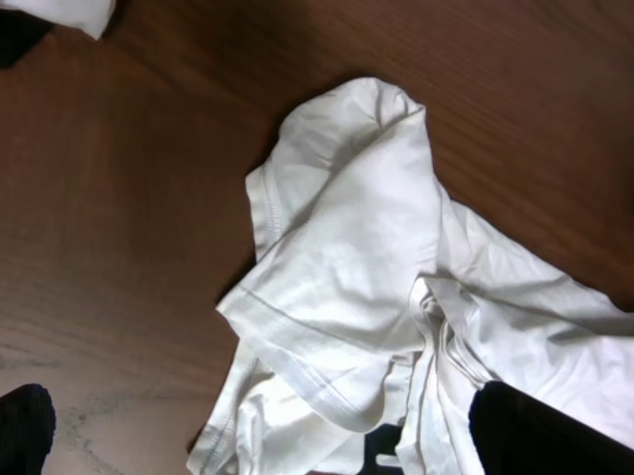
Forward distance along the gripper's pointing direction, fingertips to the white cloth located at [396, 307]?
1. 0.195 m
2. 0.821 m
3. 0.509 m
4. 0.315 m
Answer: 1.
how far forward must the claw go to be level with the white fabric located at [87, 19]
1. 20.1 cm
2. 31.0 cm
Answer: 1.
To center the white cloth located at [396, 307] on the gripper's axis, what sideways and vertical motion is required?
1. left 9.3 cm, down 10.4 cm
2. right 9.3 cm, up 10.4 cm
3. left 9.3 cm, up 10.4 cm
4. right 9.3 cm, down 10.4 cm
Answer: 4.
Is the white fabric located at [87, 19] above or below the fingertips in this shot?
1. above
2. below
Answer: 1.
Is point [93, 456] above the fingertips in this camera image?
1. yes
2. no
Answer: 2.
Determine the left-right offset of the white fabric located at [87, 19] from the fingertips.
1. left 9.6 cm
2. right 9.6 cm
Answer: 1.
